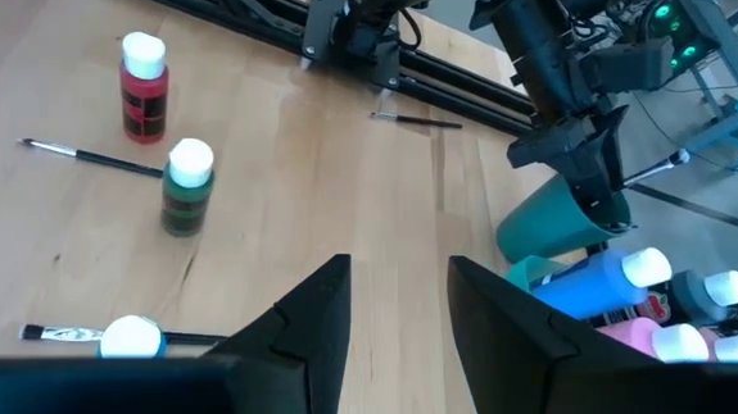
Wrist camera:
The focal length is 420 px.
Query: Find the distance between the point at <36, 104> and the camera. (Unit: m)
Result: 0.340
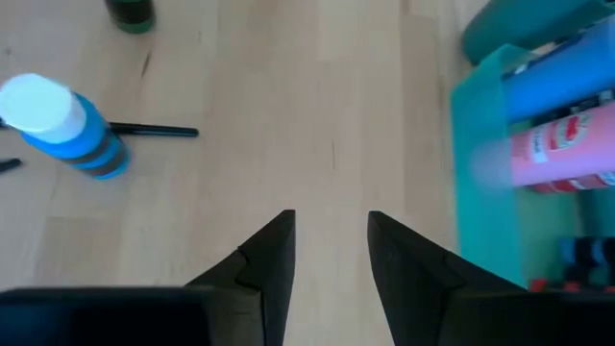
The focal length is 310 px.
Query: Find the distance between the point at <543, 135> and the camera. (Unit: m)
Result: 0.257
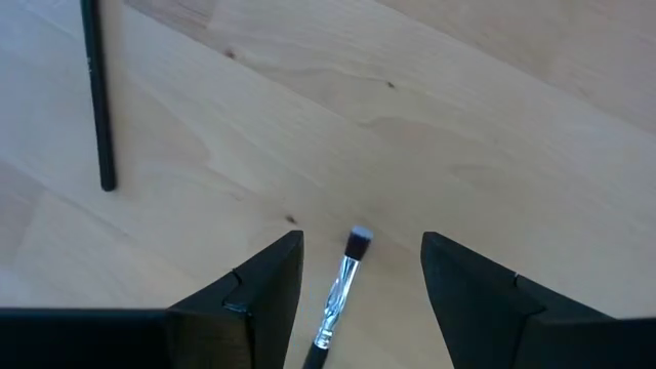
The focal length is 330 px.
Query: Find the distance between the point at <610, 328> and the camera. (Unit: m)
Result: 0.043
